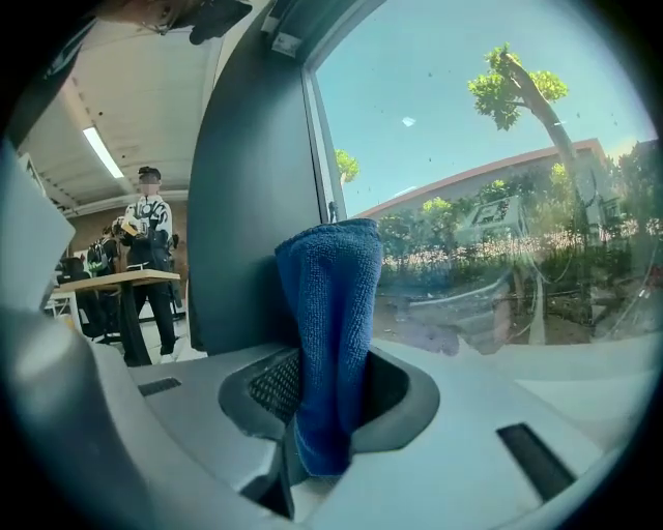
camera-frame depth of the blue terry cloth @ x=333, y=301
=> 8.0 cm
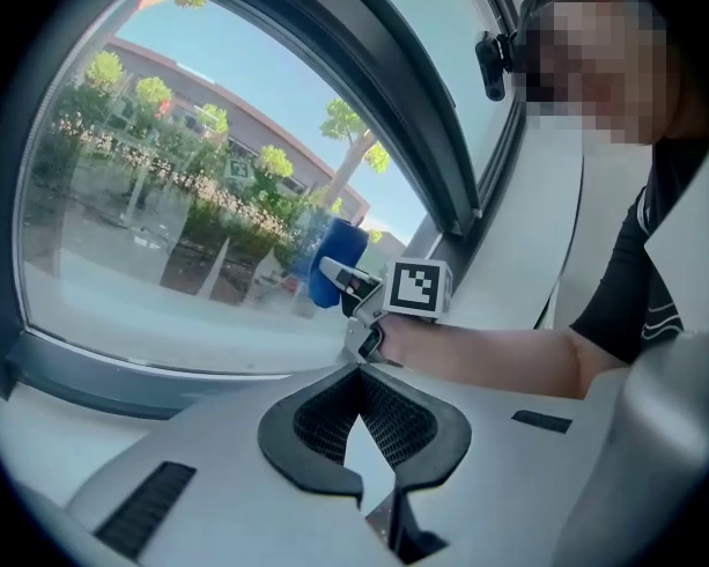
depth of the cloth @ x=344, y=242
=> 26.7 cm
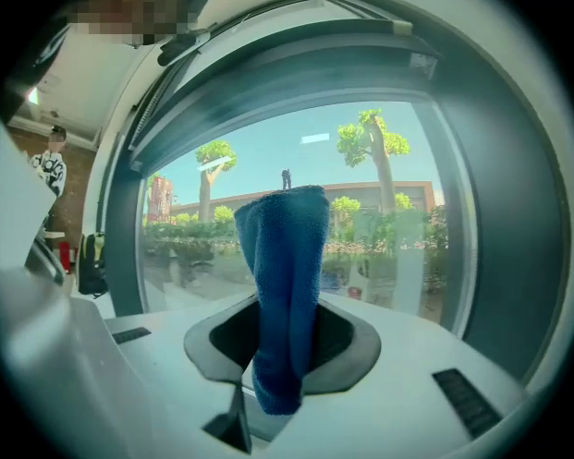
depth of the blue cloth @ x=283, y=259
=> 7.9 cm
